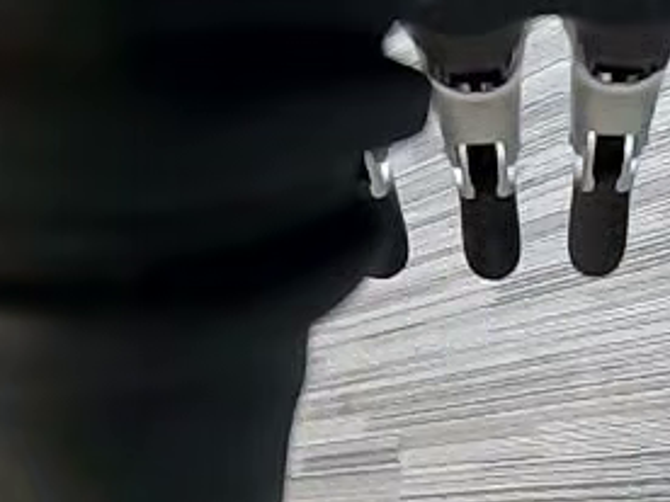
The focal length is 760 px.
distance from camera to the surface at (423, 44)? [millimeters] 102 millimeters.
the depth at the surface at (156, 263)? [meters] 0.054 meters.
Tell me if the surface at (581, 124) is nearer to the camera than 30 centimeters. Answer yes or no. Yes.
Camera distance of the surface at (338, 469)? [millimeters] 945 millimeters.
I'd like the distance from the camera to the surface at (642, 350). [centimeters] 69.7 centimeters.
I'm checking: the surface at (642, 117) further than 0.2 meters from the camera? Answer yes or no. No.
